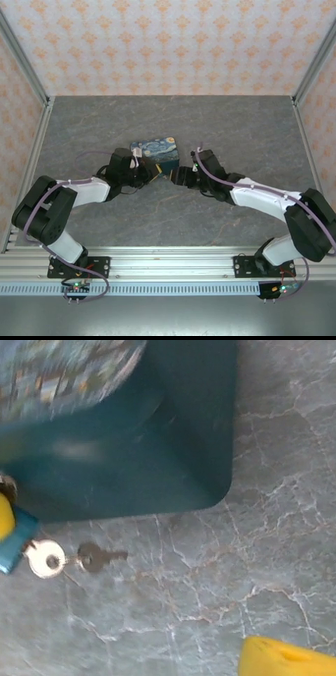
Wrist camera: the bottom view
For the fingers to line up with the tiny spare key at <99, 557>, the hand should shift 1.0 centimeters left.
Moving straight along its axis, the tool tip reaches the level of the tiny spare key at <99, 557> after 11.1 centimeters.
